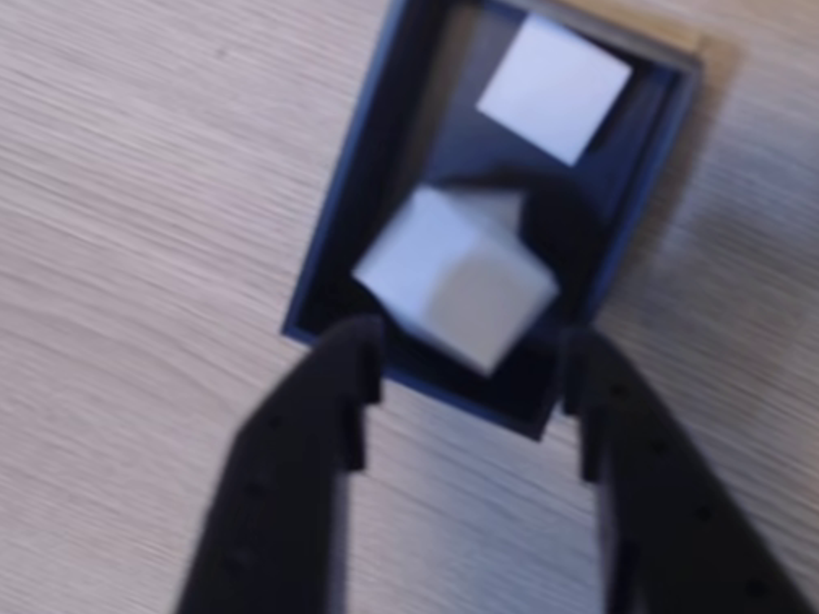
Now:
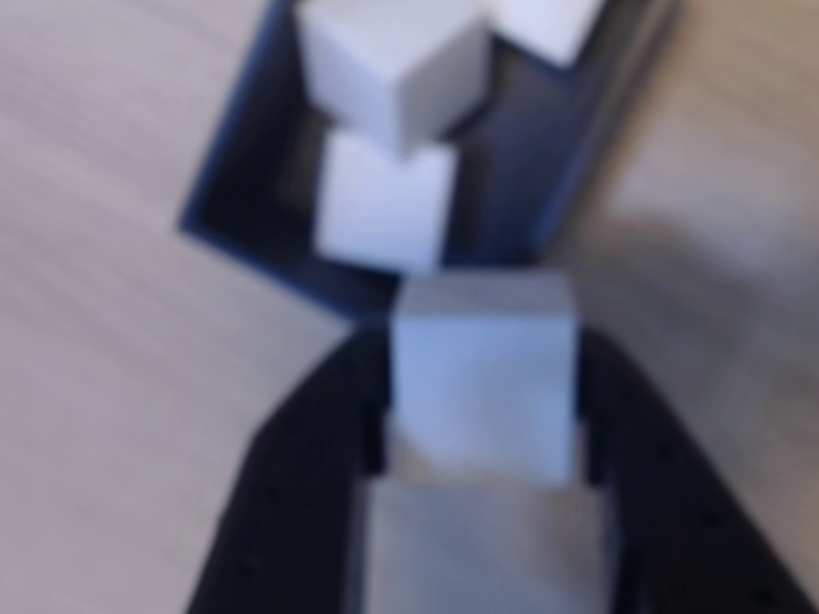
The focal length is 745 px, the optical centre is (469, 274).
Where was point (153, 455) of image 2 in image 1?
hidden
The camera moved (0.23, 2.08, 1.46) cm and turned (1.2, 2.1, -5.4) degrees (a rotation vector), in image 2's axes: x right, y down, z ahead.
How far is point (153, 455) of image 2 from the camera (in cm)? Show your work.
Match in image 1: hidden, so can't triangulate
Estimated depth ~ 17.8 cm
